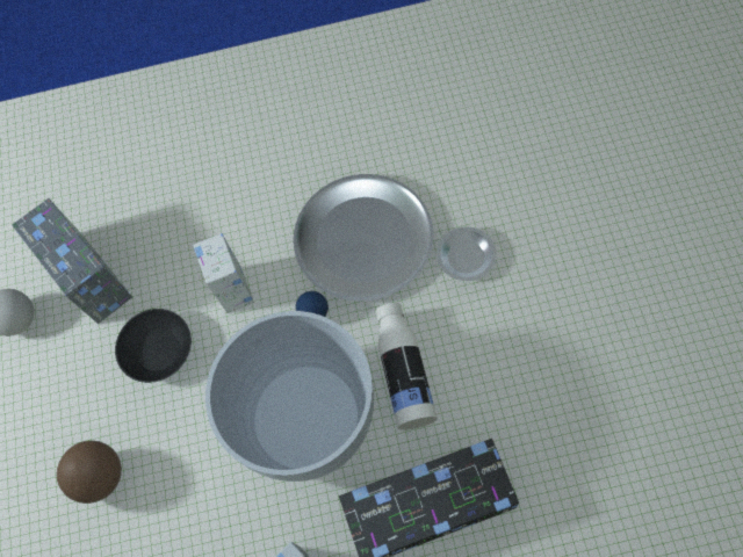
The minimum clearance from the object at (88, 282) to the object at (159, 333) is 0.034 m.
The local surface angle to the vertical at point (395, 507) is 90 degrees.
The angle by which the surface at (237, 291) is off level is 90 degrees.
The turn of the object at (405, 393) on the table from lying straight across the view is 77 degrees.
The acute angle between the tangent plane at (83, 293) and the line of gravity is 0 degrees.
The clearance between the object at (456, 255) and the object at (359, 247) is 0.006 m.
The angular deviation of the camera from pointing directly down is 23 degrees.
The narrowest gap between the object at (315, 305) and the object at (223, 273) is 0.055 m.
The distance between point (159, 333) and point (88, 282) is 0.106 m.
